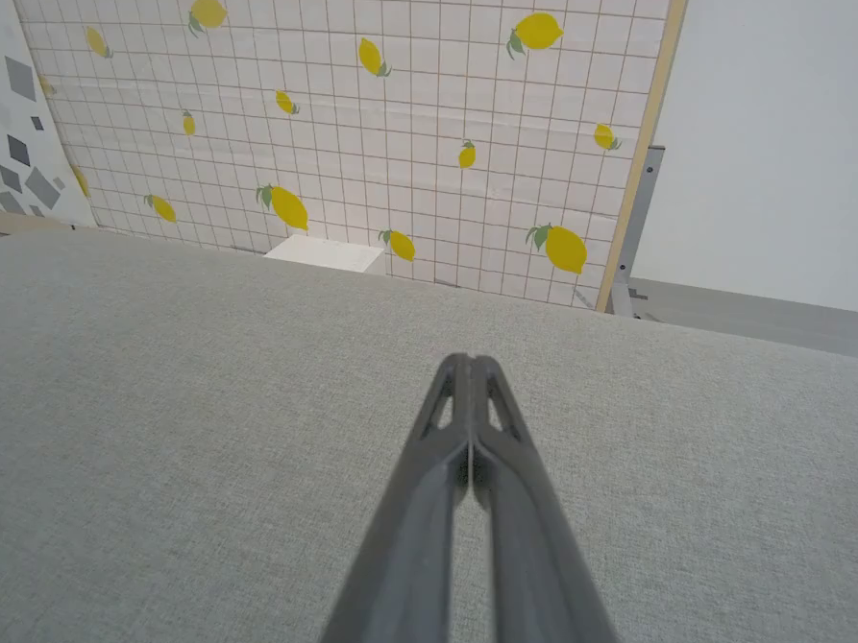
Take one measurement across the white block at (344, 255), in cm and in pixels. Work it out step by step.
Physical size ≈ 23.5 cm
Endpoints: (278, 245), (386, 262)
Size in the image = √((386 − 278)² + (262 − 245)²) = 109 px
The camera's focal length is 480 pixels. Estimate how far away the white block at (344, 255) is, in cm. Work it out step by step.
Distance = focal length × physical size / size in the image = 480 × 23.5 / 109 = 103.5 cm
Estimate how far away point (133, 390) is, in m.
0.31
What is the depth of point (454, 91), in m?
0.81
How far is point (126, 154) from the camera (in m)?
1.05
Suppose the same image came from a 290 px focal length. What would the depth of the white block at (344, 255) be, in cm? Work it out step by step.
Distance = focal length × physical size / size in the image = 290 × 23.5 / 109 = 62.5 cm
